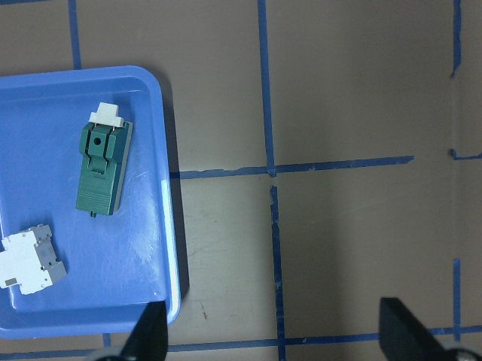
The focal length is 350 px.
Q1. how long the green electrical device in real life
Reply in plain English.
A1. 14 centimetres or so.

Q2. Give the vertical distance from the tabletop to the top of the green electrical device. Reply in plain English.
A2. It reaches 5 centimetres.

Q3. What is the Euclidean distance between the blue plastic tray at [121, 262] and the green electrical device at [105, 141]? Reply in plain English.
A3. My estimate is 17 centimetres.

